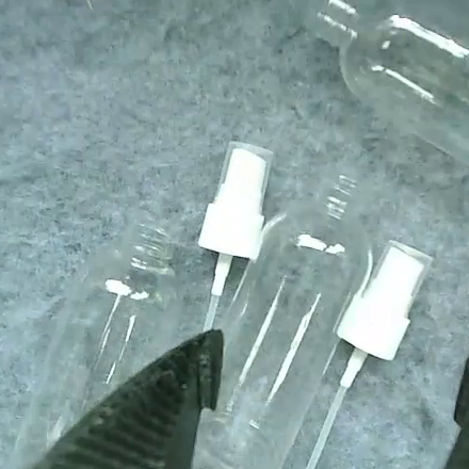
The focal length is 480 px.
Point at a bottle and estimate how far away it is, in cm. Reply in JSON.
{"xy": [282, 317], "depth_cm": 19.2}
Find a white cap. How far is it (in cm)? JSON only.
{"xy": [374, 322], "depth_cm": 17.2}
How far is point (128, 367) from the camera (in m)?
0.200
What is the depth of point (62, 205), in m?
0.201
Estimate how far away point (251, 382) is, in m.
0.195
